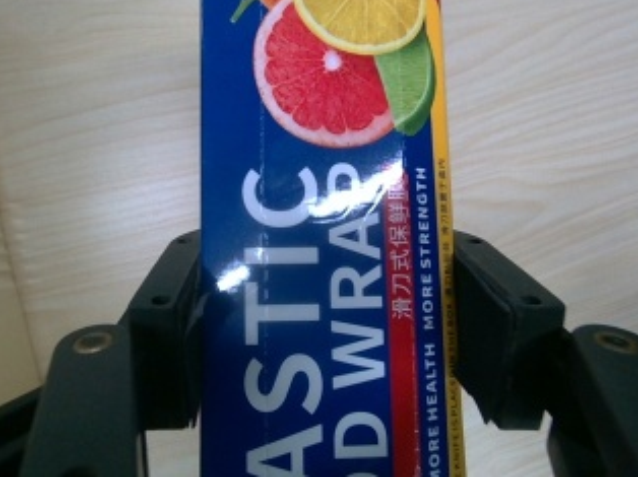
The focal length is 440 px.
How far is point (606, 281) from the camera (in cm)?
32.6
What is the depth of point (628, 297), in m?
0.330
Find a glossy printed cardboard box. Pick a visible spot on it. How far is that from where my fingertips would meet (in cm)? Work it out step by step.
Where the fingertips would meet: pixel (318, 262), depth ≈ 11.4 cm
Glossy printed cardboard box: pixel (332, 392), depth ≈ 8.4 cm
Forward = object depth - fingertip depth = 8.4 - 11.4 = -3.0 cm
Right of the fingertips ≈ 0.0 cm
Down from the fingertips ≈ 2.3 cm
Straight-line distance = √(forward² + right² + down²) = √((-3.0)² + 0.0² + 2.3²) = 3.8 cm
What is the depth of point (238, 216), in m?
0.088
